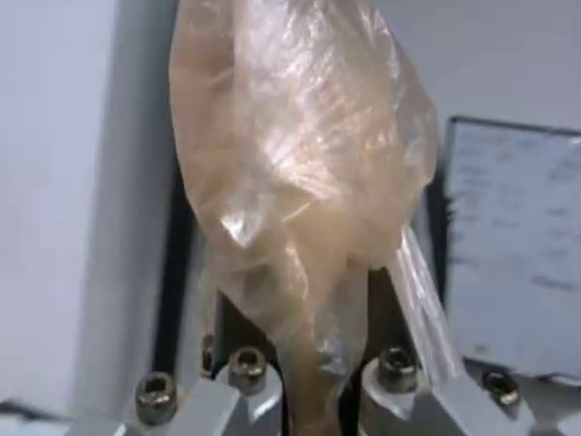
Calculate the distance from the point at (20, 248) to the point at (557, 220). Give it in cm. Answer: My estimate is 242.7 centimetres.
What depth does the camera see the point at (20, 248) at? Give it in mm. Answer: Approximately 699 millimetres.
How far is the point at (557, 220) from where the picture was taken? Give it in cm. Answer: Somewhere near 237.8 centimetres.
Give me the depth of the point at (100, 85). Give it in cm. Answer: Maybe 69.7 centimetres.
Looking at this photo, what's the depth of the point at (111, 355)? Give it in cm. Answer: About 79.3 centimetres.
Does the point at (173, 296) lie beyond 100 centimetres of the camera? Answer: no
